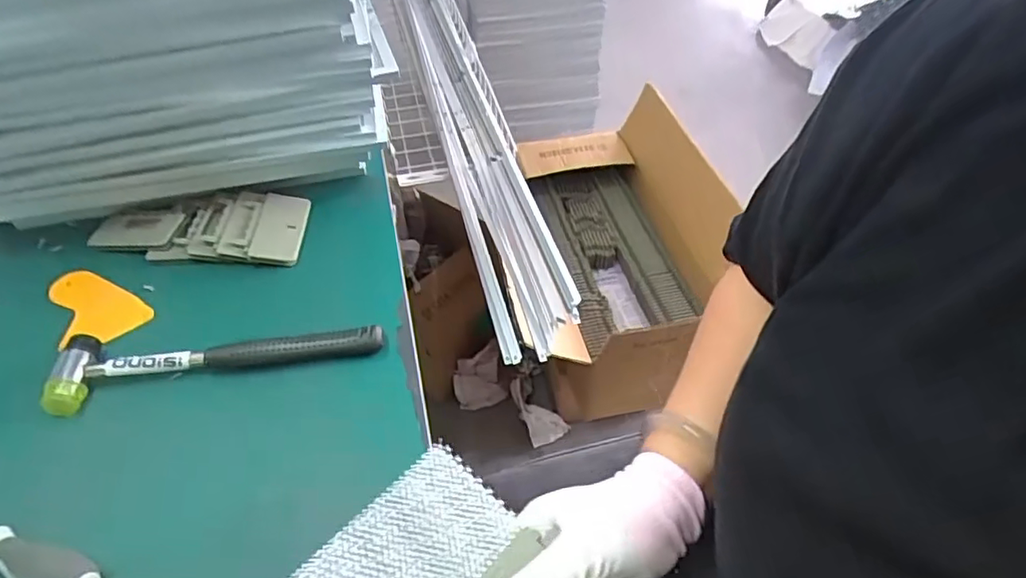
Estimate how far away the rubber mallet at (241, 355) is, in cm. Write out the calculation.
Edge pixels: (42, 394), (378, 325)
Real size ~ 26.2 cm
Apparent size = sqrt((378 - 42)**2 + (394 - 325)**2) = 343 px
Focal length ~ 600 px
Depth = focal length * real size / apparent size = 600 * 26.2 / 343 = 45.8 cm
